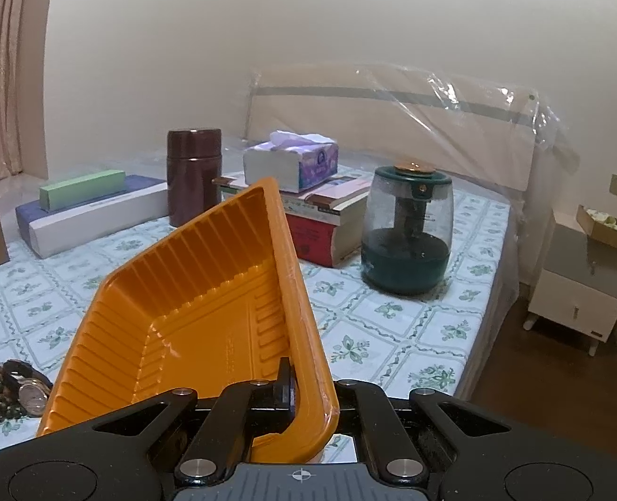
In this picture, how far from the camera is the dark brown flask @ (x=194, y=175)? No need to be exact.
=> roughly 0.62 meters
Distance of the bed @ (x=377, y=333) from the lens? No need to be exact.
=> roughly 0.37 meters
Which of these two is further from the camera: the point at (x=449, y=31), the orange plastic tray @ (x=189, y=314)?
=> the point at (x=449, y=31)
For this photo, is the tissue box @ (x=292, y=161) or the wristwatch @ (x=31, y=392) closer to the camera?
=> the wristwatch
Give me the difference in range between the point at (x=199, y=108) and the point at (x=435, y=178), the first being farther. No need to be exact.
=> roughly 1.30 meters
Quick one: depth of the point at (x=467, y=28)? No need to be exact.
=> roughly 1.27 meters
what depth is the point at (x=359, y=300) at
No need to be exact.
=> roughly 0.43 meters
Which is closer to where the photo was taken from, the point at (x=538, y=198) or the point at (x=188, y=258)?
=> the point at (x=188, y=258)
